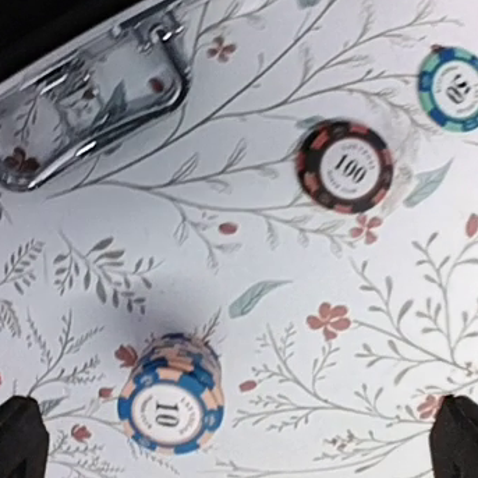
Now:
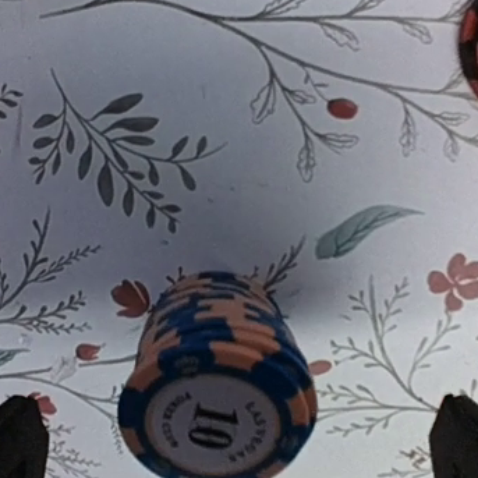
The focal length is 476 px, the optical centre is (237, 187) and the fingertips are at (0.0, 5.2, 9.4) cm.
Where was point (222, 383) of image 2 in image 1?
[166, 389]
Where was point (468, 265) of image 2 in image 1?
[334, 308]
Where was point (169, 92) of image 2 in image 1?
[127, 234]
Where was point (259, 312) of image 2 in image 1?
[187, 352]
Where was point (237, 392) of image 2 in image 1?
[174, 392]
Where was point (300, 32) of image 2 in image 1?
[195, 188]
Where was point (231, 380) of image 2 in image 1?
[170, 386]
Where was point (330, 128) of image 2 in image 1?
[223, 241]
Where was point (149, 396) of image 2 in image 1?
[131, 400]
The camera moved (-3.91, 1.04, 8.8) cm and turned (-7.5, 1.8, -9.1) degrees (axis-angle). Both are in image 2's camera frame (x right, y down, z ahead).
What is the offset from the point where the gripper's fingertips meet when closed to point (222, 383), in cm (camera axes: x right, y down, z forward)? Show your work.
Same point in image 1: (166, 389)
Lens distortion: too large to triangulate
Estimated depth ≈ 8.6 cm
Right of the camera ≈ -0.3 cm
Down from the camera ≈ 3.8 cm
Offset = (right, down, depth) − fingertips = (-0.3, 3.8, 8.6) − (0.0, 5.2, 9.4) = (-0.3, -1.4, -0.8) cm
Would closing now pinch that exact spot? maybe
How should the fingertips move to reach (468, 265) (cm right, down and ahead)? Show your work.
Same point in image 1: (334, 308)
Lens distortion: too large to triangulate
Estimated depth ≈ 13.1 cm
Right of the camera ≈ 7.0 cm
Down from the camera ≈ 2.4 cm
Offset = (right, down, depth) − fingertips = (7.0, 2.4, 13.1) − (0.0, 5.2, 9.4) = (7.0, -2.8, 3.7) cm
Would closing now pinch that exact spot? no
